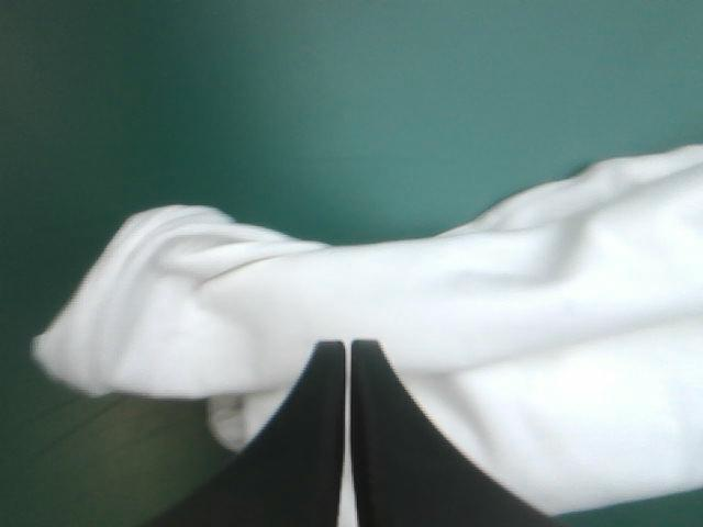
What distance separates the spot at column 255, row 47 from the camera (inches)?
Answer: 8.7 inches.
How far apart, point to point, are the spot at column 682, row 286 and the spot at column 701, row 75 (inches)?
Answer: 3.6 inches.
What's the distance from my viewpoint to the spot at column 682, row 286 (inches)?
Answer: 7.4 inches.
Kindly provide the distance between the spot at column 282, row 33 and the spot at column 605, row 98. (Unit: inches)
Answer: 5.2 inches.
